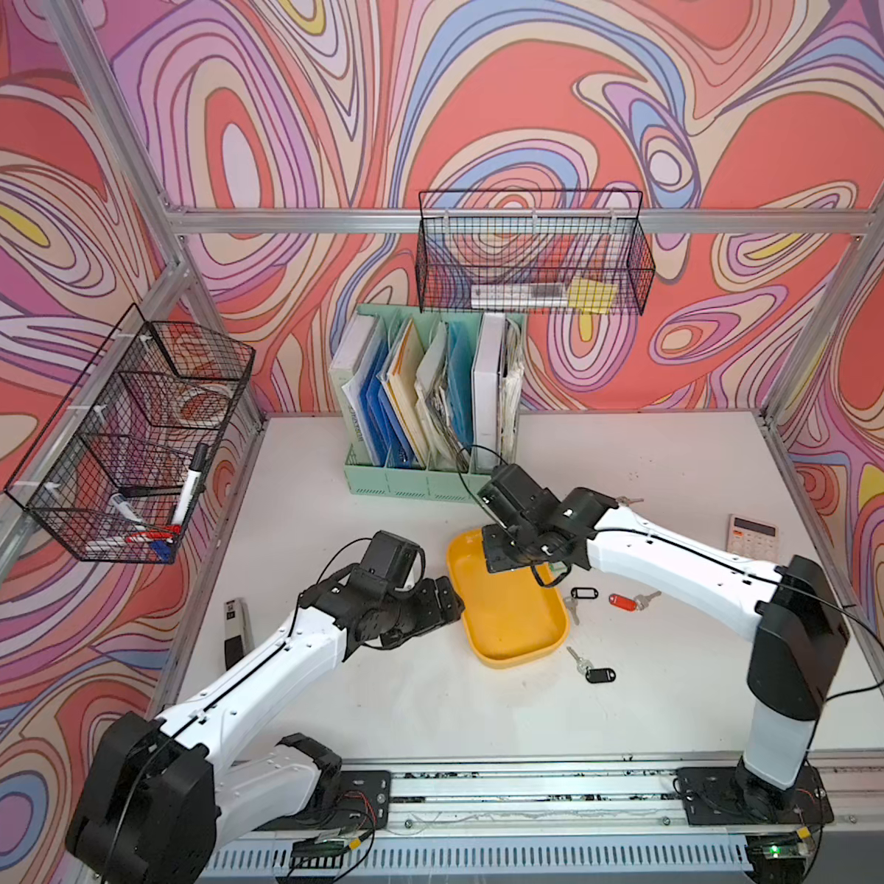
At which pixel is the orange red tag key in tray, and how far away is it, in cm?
(629, 605), 92.9 cm
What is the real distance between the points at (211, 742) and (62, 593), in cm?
45.5
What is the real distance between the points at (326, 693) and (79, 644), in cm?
34.6
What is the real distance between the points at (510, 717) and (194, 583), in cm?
64.1
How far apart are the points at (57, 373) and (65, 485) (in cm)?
15.0
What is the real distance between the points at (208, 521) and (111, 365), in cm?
40.3
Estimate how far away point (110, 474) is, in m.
0.739
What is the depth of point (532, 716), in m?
0.830
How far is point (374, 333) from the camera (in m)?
1.004
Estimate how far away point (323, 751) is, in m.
0.679
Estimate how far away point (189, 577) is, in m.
1.009
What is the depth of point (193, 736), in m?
0.430
